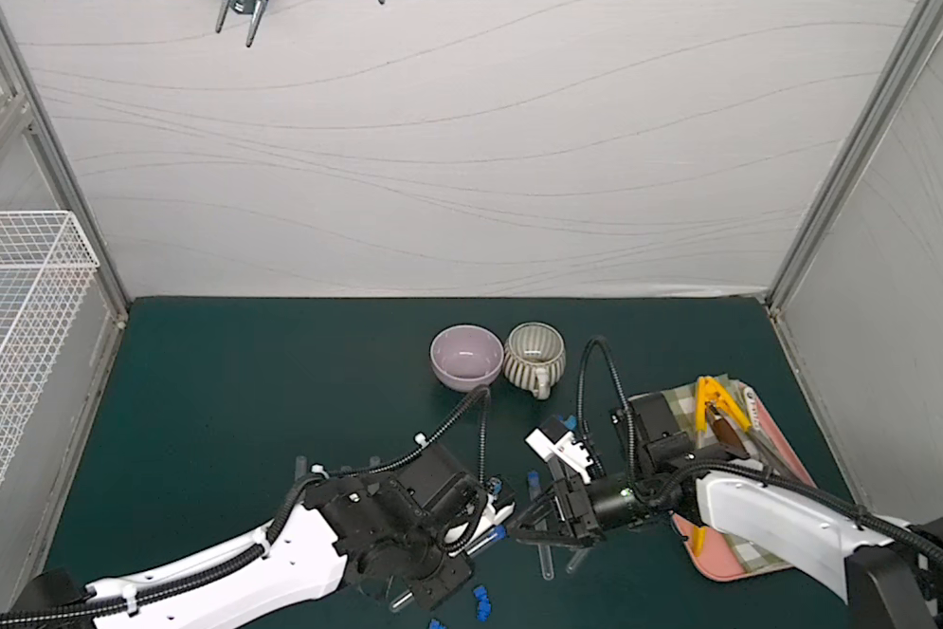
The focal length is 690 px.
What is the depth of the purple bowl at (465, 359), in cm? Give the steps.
Edges: (428, 359), (502, 359)
Physical size ≈ 11.7 cm
Apparent size = 502 - 428 = 74 px
Distance = focal length * physical size / apparent size = 690 * 11.7 / 74 = 109.1 cm
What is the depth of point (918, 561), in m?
0.50
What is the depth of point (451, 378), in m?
1.06
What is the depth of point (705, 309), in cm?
125.6
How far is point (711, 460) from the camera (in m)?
0.68
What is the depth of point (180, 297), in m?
1.26
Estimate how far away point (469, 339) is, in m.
1.12
